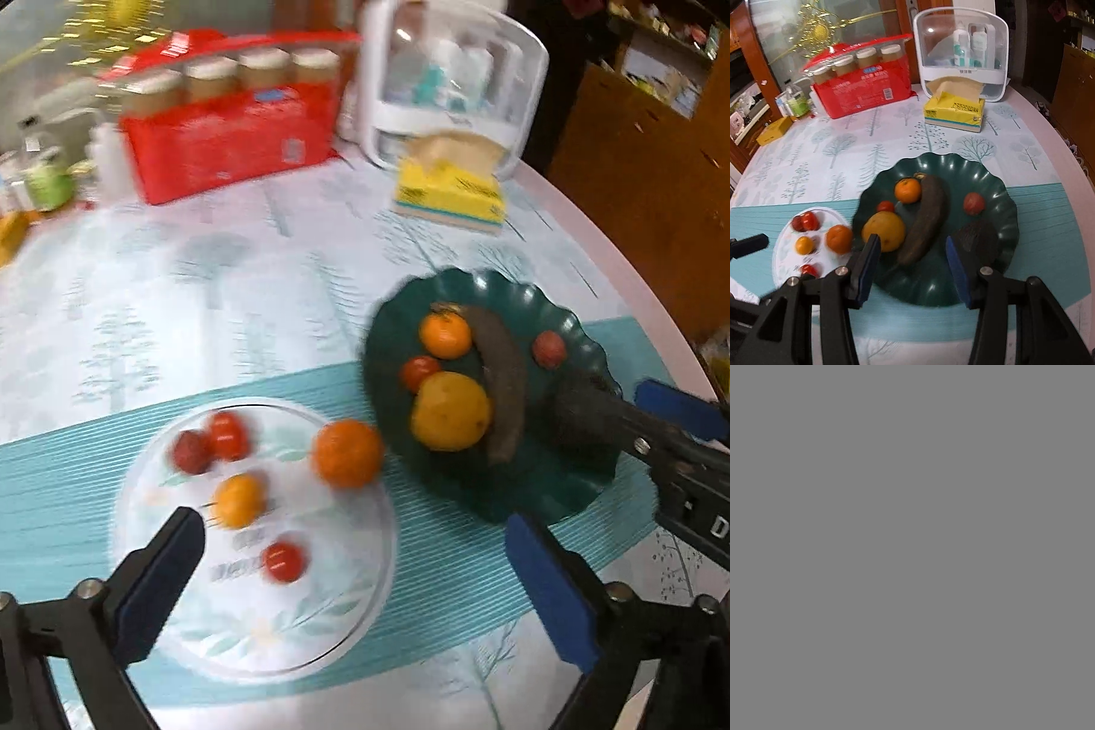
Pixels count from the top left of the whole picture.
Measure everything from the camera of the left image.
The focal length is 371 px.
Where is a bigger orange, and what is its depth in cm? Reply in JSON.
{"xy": [348, 453], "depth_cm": 22.4}
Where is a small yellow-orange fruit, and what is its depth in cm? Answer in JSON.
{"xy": [239, 500], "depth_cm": 21.3}
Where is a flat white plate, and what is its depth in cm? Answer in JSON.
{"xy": [341, 627], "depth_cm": 20.4}
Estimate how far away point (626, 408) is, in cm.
11.9
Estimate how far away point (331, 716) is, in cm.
17.4
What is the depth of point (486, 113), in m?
0.381
